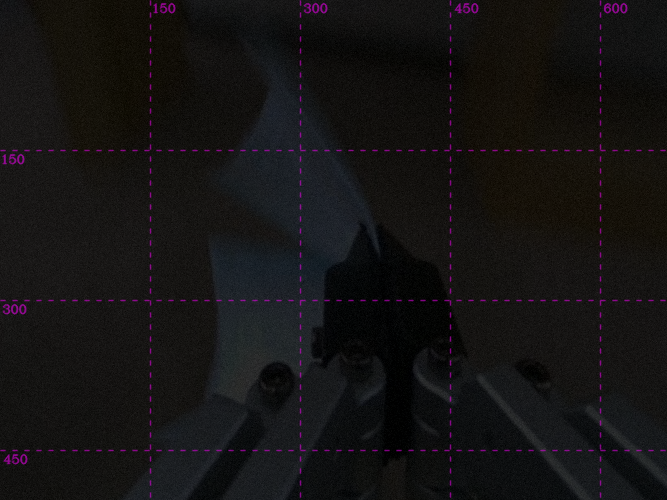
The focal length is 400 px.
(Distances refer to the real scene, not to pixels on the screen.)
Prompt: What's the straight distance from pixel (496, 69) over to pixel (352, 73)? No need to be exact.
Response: Roughly 15 in.

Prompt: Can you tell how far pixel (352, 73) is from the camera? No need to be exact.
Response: Pixel (352, 73) sits about 36 in away.

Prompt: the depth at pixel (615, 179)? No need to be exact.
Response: The depth is 23 in.

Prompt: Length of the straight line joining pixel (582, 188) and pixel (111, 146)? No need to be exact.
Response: Just about 29 in.

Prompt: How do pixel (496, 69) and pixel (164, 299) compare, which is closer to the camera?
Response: Pixel (164, 299), by the look of it.

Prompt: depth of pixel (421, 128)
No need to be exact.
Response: The camera is 30 in from pixel (421, 128).

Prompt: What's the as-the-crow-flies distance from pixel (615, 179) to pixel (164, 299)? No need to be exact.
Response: Just about 25 in.

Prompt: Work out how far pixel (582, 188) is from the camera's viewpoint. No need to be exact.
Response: The camera is 23 in from pixel (582, 188).

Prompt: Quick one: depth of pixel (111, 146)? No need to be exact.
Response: The depth is 25 in.

